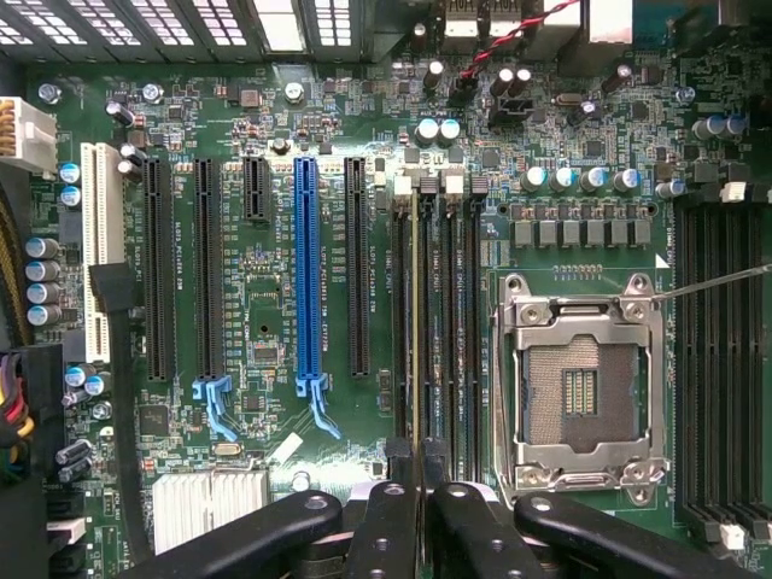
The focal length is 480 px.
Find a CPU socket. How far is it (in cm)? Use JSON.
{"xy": [577, 407], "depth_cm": 20.5}
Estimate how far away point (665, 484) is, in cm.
20.9
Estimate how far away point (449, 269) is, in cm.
20.3
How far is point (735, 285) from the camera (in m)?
0.207
